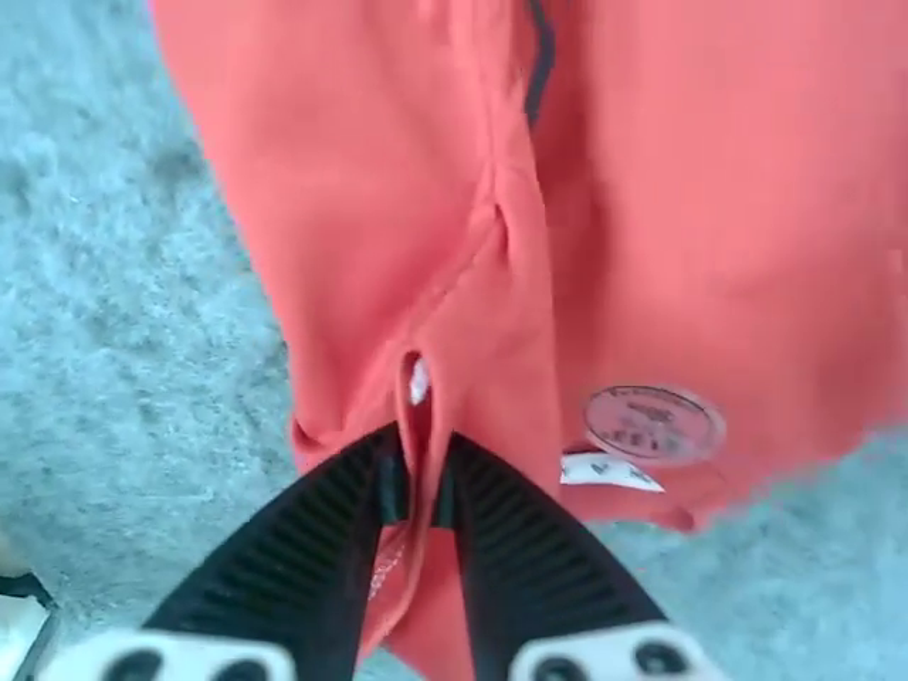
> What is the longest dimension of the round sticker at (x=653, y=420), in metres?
The real-world length of the round sticker at (x=653, y=420) comes to approximately 0.038 metres.
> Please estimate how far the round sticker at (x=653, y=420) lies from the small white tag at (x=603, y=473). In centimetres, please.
The direct distance between the round sticker at (x=653, y=420) and the small white tag at (x=603, y=473) works out to 2.2 centimetres.
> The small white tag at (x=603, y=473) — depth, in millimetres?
The distance from the camera to the small white tag at (x=603, y=473) is 189 millimetres.
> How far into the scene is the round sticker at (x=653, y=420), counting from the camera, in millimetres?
The round sticker at (x=653, y=420) is at a depth of 180 millimetres.
